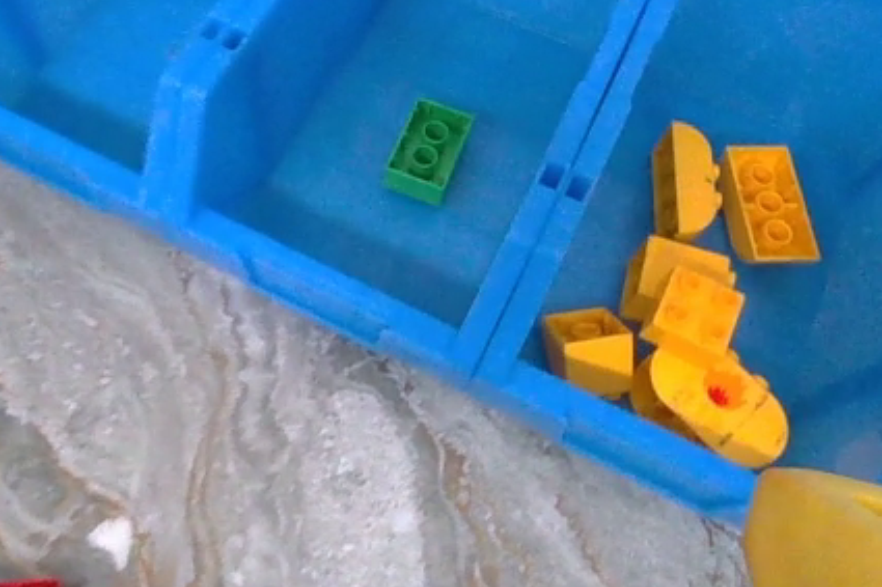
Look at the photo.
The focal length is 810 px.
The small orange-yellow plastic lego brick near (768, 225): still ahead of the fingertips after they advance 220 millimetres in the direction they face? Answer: yes
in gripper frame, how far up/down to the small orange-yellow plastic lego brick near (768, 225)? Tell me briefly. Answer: Move the gripper 104 millimetres down.
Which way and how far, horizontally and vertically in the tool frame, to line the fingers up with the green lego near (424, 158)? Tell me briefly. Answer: Go 43 millimetres right and 83 millimetres down.
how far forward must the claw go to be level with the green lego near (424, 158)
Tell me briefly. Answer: 323 millimetres forward.
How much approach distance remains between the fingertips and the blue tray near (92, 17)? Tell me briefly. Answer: 419 millimetres.
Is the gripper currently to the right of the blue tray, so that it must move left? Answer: yes
